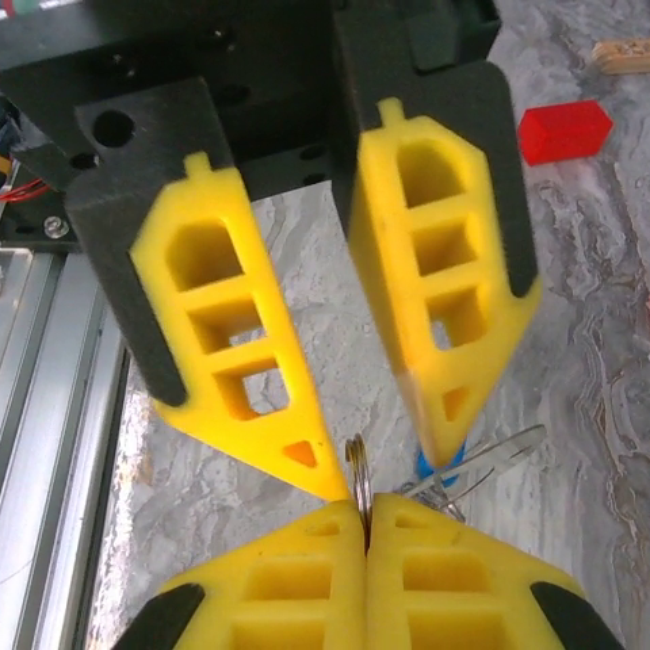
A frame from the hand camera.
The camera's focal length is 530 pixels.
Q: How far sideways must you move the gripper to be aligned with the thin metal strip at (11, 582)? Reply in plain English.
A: About 154 mm left.
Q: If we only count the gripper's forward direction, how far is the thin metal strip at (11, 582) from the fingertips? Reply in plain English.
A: Approximately 91 mm.
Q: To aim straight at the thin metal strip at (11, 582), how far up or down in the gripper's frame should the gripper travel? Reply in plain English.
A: Approximately 128 mm down.
